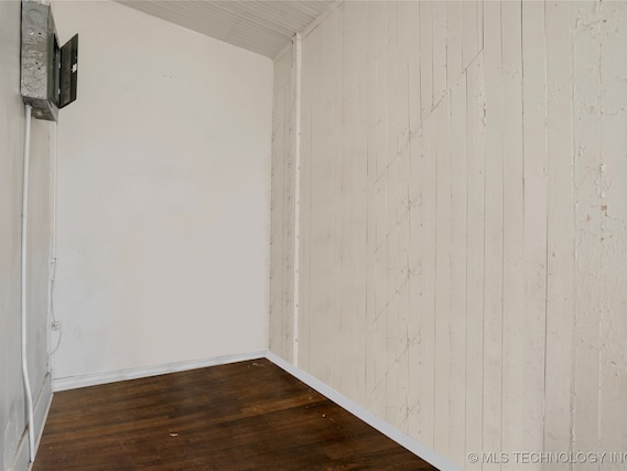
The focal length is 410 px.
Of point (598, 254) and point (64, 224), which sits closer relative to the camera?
point (598, 254)

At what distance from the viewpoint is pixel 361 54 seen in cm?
232

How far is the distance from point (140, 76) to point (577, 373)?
9.98 feet

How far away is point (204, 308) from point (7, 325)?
1716 millimetres

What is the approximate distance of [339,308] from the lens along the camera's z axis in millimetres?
2493

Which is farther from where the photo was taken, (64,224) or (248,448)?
(64,224)

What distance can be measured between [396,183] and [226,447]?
1524mm

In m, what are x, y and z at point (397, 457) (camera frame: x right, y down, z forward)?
(0.38, 1.01, 1.86)

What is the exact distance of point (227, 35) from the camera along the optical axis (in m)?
3.12

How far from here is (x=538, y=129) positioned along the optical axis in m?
1.43

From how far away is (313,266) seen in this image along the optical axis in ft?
9.11

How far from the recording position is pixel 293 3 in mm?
2649

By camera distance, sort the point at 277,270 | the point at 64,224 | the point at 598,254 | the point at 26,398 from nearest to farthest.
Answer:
the point at 598,254 → the point at 26,398 → the point at 64,224 → the point at 277,270

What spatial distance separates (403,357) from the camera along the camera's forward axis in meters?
1.99

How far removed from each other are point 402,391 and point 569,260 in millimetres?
1015

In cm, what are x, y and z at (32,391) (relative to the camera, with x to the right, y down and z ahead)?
(-133, 74, 195)

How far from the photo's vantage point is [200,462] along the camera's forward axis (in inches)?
71.6

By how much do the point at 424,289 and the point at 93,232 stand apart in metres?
2.19

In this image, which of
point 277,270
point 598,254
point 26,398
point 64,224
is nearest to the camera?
point 598,254

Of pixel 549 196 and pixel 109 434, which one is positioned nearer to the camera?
pixel 549 196

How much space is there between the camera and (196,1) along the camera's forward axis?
2742 mm

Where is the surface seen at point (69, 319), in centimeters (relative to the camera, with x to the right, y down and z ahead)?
(-158, 54, 267)

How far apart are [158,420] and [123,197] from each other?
1.49 m
